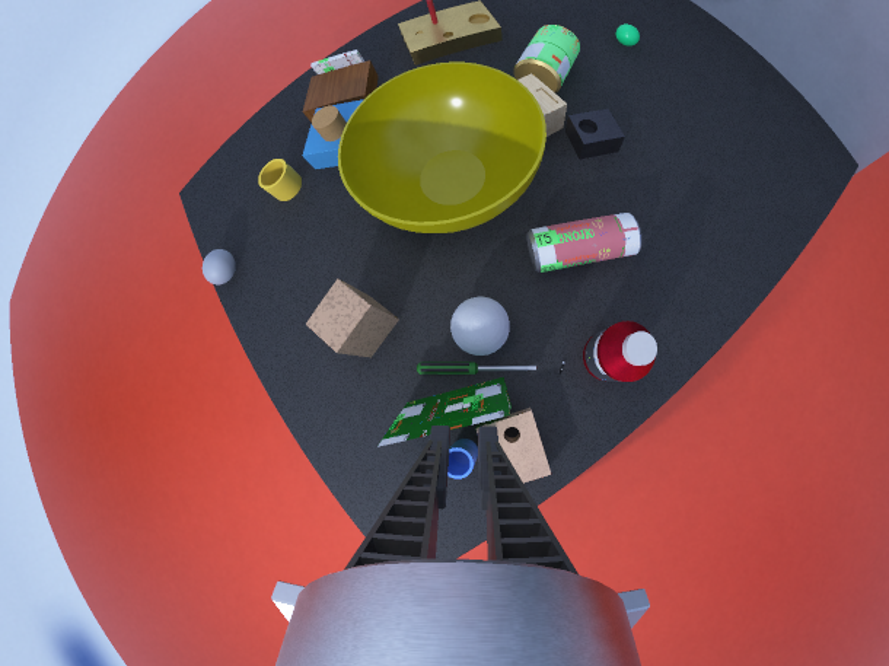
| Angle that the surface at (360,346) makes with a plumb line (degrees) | 0° |
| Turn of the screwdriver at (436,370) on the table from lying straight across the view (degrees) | 0° |
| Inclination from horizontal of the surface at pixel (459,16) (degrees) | 0° |
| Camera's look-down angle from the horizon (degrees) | 77° |
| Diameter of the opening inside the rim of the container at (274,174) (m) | 0.044 m |
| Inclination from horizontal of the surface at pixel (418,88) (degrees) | 75° |
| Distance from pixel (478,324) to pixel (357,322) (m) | 0.125 m |
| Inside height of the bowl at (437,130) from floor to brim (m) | 0.107 m |
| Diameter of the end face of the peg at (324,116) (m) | 0.042 m |
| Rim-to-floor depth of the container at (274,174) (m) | 0.047 m |
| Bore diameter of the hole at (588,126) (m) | 0.026 m |
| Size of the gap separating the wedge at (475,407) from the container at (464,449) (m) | 0.026 m |
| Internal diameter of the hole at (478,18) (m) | 0.037 m |
